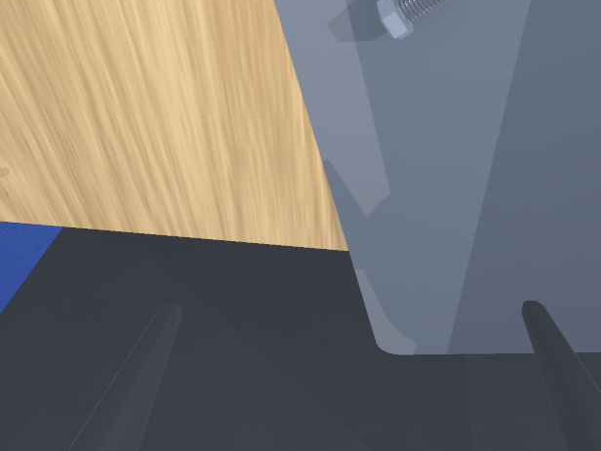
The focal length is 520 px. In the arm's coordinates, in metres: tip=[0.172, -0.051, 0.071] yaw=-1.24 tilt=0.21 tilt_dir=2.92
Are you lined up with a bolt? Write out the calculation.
Bolt: at (418, 2)
Going straight down, the gripper lands at: (389, 16)
Offset right in the picture ≈ 0.010 m
Offset up in the picture ≈ 0.004 m
Picture right, in the arm's axes = (cos(yaw), sin(yaw)) = (cos(-1.24), sin(-1.24)) = (0.325, -0.946)
Picture up, in the arm's axes = (-sin(yaw), cos(yaw)) = (0.946, 0.325)
Move = offset right × picture right + offset up × picture up = 0.010 × (0.325, -0.946) + 0.004 × (0.946, 0.325) = (0.007, -0.008) m
Goal = tip + move = (0.172, -0.051) + (0.007, -0.008) = (0.179, -0.059) m
Distance to move = √(0.007² + (-0.008)²) = 0.011 m
Lined up (within 0.02 m)? 0.011 < 0.02, so yes
